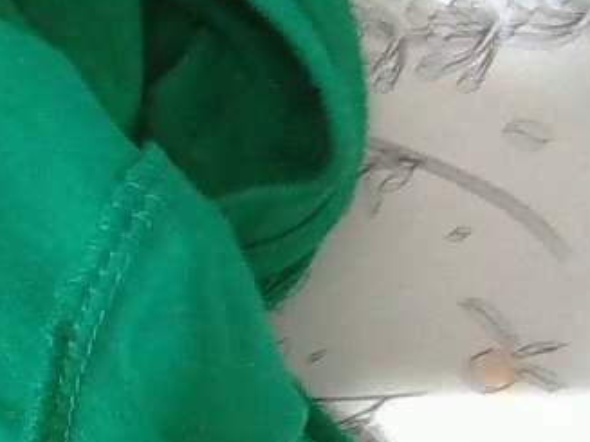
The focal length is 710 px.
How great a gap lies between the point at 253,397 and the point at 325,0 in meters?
0.066

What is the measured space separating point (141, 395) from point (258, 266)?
0.036 meters

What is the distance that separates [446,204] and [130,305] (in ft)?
0.196

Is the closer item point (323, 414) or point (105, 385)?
point (105, 385)

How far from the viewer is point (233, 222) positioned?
11.7cm

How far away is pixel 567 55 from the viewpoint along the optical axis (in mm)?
123

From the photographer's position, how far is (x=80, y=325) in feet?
0.316

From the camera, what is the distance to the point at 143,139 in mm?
123

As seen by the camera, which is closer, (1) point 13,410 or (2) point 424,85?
(1) point 13,410

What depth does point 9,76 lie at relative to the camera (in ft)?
0.331

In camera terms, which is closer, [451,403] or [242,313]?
[242,313]

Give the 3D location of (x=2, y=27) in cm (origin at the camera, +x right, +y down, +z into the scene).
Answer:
(-4.4, -2.9, 10.4)

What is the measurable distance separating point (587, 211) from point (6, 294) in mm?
96

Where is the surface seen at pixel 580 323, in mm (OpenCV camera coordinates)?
(49, 18, 128)

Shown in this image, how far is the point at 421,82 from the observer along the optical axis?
126 millimetres

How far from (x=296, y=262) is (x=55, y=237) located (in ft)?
0.150

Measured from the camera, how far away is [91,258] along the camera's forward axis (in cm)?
9.7

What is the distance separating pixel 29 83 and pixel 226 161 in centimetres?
3.6

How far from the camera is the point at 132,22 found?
0.391 ft

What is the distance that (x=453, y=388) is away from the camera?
131mm

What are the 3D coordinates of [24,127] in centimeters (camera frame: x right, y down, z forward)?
(-3.9, -1.4, 9.9)
